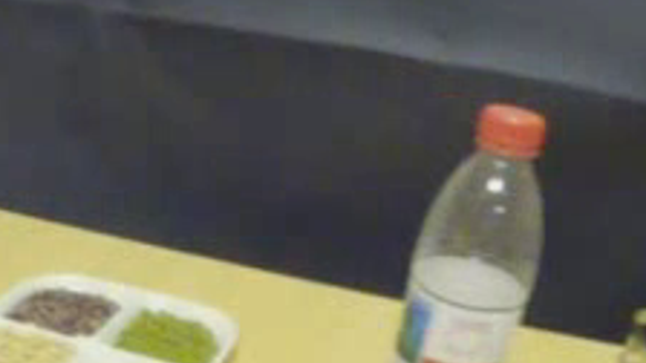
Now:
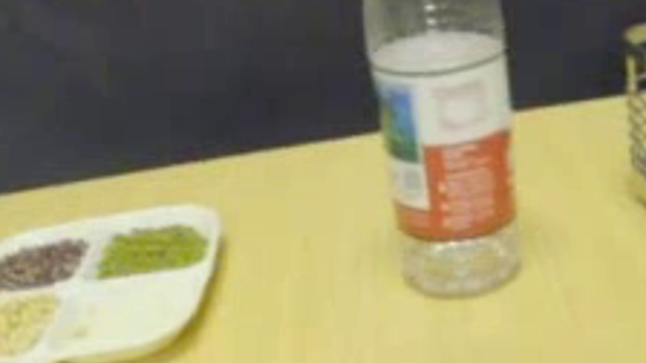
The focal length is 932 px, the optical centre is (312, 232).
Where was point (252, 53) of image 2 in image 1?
[328, 182]
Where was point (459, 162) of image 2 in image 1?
out of view
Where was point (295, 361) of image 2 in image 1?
out of view
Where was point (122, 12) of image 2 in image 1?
[232, 104]
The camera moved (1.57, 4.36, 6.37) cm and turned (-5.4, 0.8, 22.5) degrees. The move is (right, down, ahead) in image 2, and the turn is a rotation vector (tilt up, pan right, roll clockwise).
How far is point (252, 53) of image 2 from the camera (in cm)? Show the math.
In image 1: (328, 182)
Lens distortion: too large to triangulate
Depth ≈ 76.0 cm
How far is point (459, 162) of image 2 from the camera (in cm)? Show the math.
In image 1: out of view, so can't triangulate
Depth ≈ 41.5 cm
